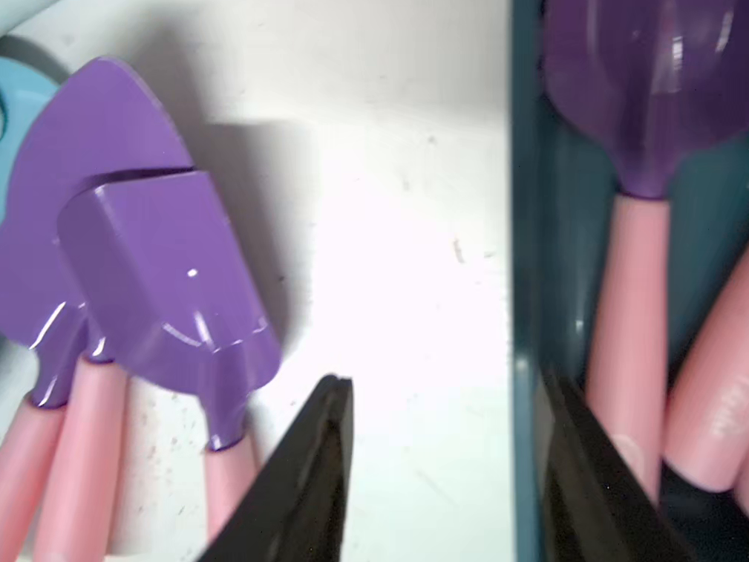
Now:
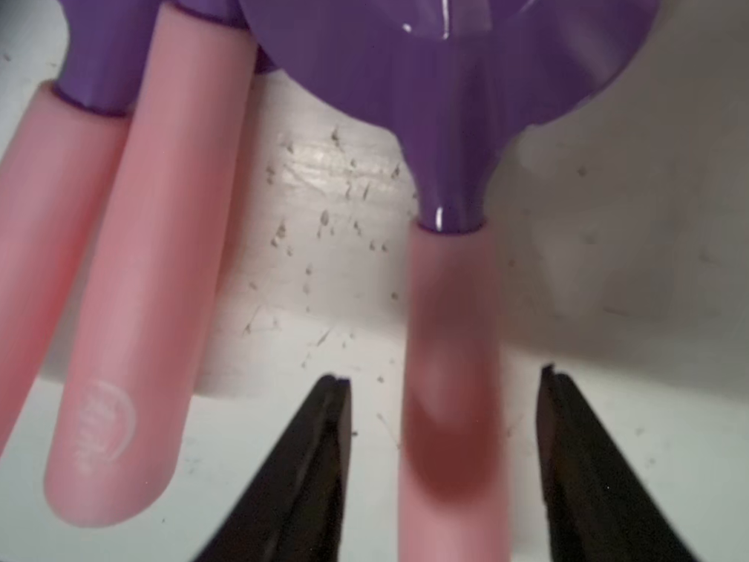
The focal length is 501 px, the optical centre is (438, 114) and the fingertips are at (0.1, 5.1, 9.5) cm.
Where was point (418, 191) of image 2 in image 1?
[207, 428]
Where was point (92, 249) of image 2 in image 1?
[51, 475]
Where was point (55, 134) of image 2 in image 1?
[30, 422]
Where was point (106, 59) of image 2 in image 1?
[56, 380]
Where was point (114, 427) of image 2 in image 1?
out of view
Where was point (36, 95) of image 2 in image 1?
[22, 403]
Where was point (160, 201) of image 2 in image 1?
[80, 453]
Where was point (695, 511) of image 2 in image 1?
out of view
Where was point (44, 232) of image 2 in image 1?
[24, 474]
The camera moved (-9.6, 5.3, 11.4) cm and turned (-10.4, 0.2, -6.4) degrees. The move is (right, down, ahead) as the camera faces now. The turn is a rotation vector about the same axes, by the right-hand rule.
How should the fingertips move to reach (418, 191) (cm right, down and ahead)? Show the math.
Match in image 1: (207, 428)
Lens distortion: small
With the camera's turn undone = (207, 428) rotated by (10.4, -0.2, 6.4) degrees = (198, 289)
Parallax in x = 198 − 418 = -220 px
Pixels from centre = 198 − 438 = -240 px
Depth = (focal length × move right − pixels from centre × move ahead) / parallax = (501 × (-9.6) − (-240) × 11.4) / (-220) = (-4809.6 − (-2736)) / (-220) = -2073.6 / (-220) = 9.4 cm
Right of the camera = (x − centre x) × depth / focal length = (418 − 438) × 9.4 / 501 = -0.4 cm
Down from the camera = (y − centre y) × depth / focal length = (191 − 114) × 9.4 / 501 = 1.4 cm
Offset = (right, down, depth) − fingertips = (-0.4, 1.4, 9.4) − (0.1, 5.1, 9.5) = (-0.5, -3.7, -0.1) cm
Between the fingers? no
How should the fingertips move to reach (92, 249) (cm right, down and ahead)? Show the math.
Match in image 1: (51, 475)
Lens distortion: small, but non-square pixels can throw off triangulation
Depth by eye ≈ 11.3 cm
Right of the camera ≈ -7.8 cm
Down from the camera ≈ 2.8 cm
Offset = (right, down, depth) − fingertips = (-7.8, 2.8, 11.3) − (0.1, 5.1, 9.5) = (-7.9, -2.3, 1.8) cm
Between the fingers? no
